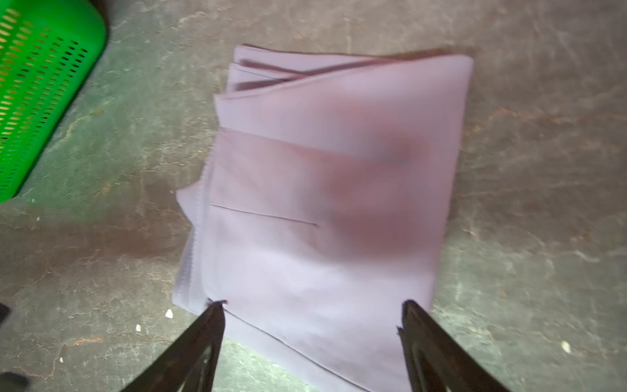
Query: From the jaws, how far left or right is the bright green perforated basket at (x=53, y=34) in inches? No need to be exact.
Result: It comes to 11 inches to the left.
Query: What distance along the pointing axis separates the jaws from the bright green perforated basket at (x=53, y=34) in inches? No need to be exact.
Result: Roughly 9 inches.
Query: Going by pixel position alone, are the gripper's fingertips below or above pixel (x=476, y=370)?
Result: In the shot, the gripper's fingertips are above pixel (x=476, y=370).
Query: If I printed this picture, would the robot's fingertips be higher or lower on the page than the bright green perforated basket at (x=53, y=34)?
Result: In the picture, the robot's fingertips appear lower than the bright green perforated basket at (x=53, y=34).
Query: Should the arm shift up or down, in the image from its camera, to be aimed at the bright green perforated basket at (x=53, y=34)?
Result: In the picture, up.
